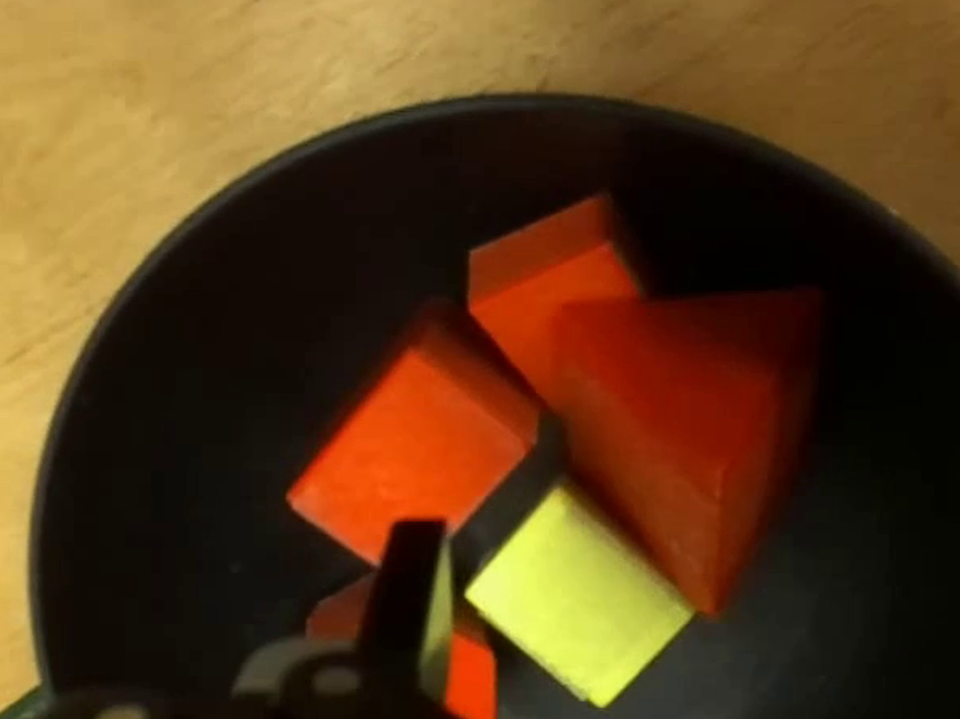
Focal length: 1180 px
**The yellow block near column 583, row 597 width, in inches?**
1.4 in

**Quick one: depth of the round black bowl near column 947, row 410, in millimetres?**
193 mm

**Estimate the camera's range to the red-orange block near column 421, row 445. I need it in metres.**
0.205 m

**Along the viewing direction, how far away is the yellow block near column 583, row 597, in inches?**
8.4 in

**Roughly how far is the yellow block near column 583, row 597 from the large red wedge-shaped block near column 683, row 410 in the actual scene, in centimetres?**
4.3 cm

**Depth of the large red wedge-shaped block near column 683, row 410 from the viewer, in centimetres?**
19.1 cm

